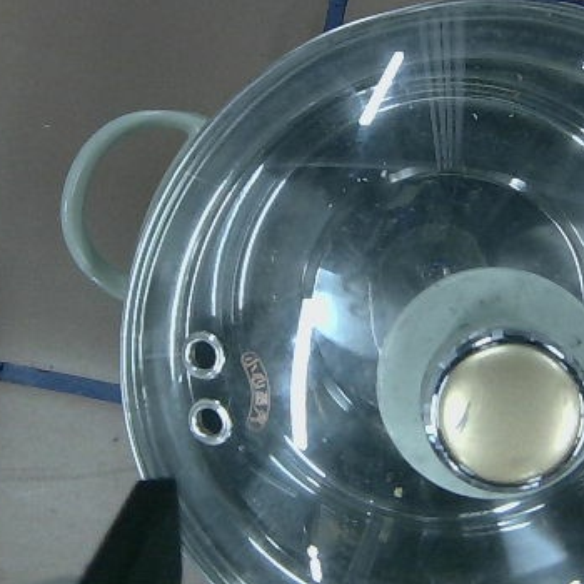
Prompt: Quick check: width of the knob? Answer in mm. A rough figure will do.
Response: 39

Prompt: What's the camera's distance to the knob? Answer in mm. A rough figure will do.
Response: 202

